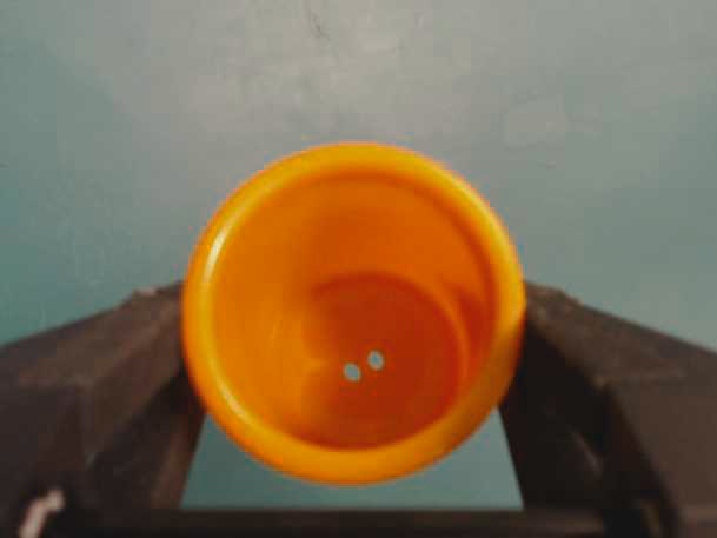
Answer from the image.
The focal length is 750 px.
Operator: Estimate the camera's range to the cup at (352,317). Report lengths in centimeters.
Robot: 16 centimeters
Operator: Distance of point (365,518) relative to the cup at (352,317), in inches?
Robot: 3 inches
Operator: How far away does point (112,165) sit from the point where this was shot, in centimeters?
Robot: 27 centimeters
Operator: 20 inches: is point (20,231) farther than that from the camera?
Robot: no
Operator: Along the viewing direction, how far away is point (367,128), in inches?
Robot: 11 inches
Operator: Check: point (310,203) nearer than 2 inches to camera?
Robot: no
